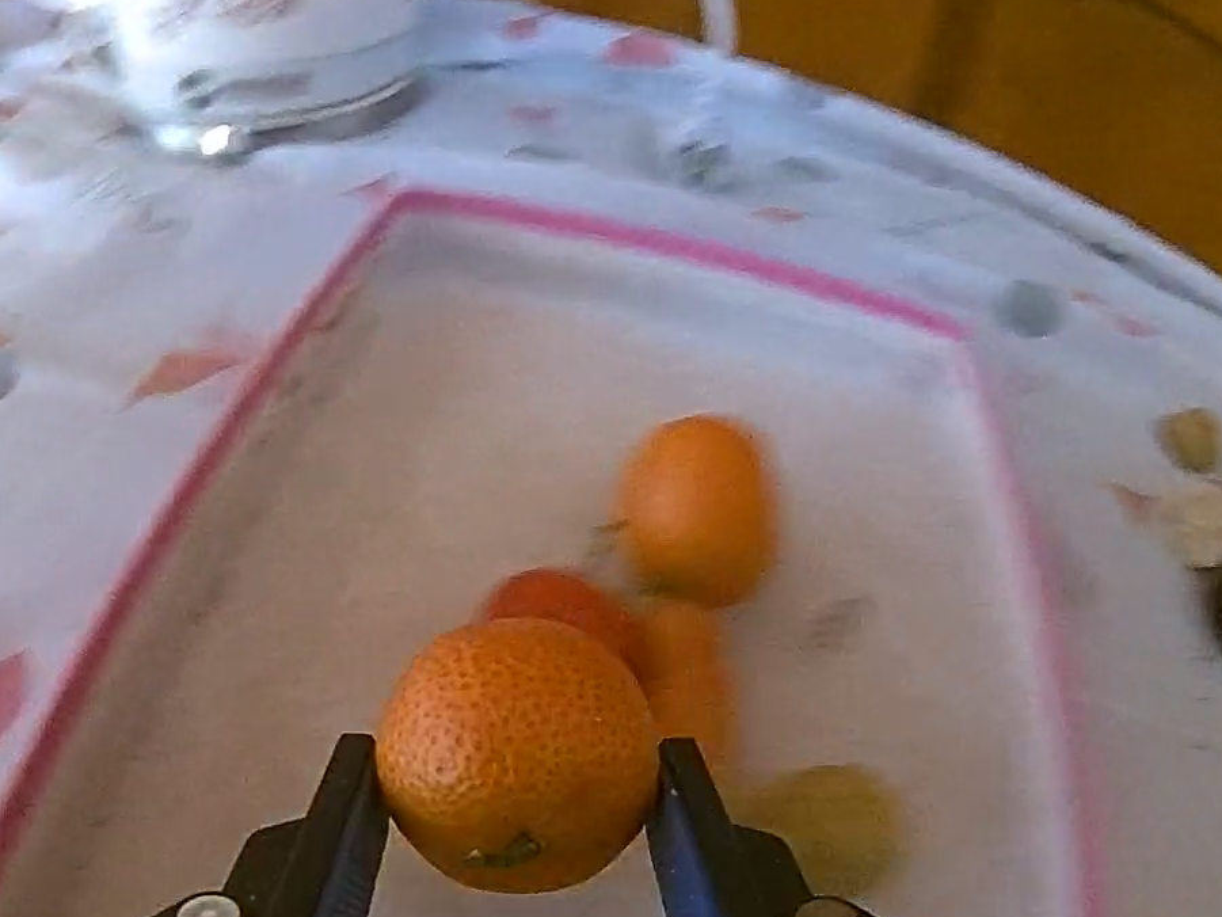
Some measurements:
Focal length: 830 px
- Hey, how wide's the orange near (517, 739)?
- 0.036m
